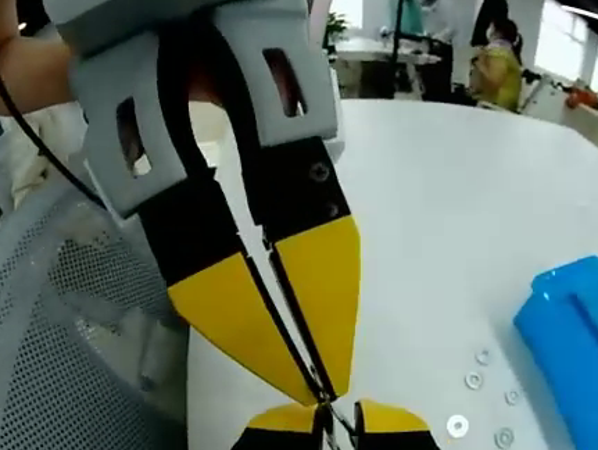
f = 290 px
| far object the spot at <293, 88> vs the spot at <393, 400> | the spot at <393, 400> |
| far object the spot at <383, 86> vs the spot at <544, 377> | the spot at <383, 86> |
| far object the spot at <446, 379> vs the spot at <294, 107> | the spot at <446, 379> |
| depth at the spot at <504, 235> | 11 inches |
